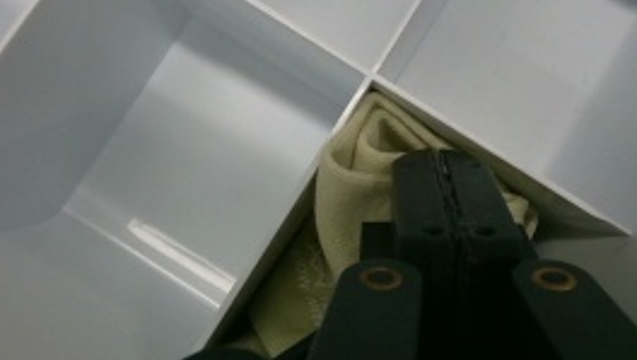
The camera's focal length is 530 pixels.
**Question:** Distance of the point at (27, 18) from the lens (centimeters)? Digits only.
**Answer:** 10.5

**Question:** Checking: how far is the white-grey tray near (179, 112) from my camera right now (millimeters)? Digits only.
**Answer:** 157

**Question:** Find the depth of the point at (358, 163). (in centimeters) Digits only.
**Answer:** 9.3

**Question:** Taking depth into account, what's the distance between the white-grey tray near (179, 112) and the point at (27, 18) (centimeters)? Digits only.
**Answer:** 5.6

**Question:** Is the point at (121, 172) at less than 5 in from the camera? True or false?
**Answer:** False

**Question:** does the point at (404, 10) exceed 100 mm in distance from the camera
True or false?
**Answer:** True

